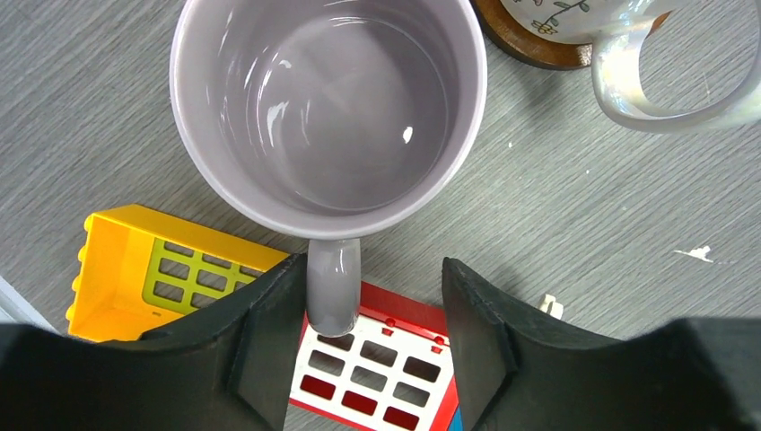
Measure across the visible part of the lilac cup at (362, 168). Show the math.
Real size ~ 7.2 cm
Endpoints: (197, 168), (458, 168)
Apparent size = 458 - 197 = 261 px
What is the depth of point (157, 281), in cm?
21.9
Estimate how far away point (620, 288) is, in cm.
22.2
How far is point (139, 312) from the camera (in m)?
0.220
